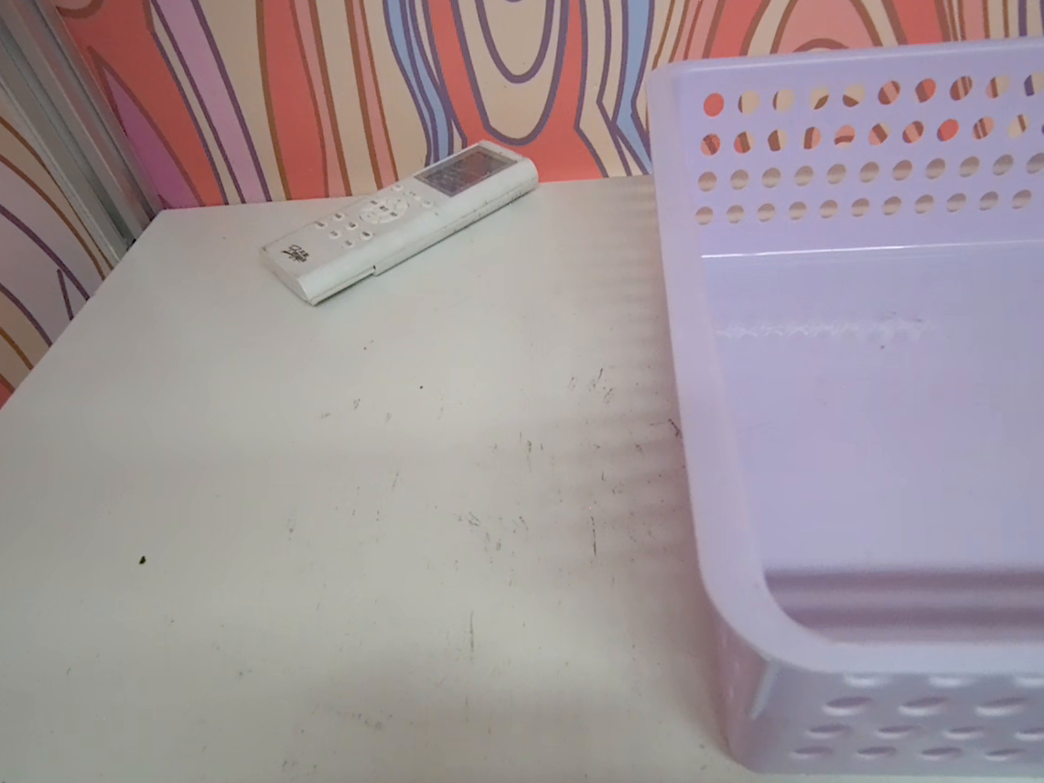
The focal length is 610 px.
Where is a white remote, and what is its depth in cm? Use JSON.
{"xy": [398, 219], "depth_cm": 33.1}
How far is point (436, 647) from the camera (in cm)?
19.5
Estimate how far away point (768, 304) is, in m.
0.283
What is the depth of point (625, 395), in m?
0.258
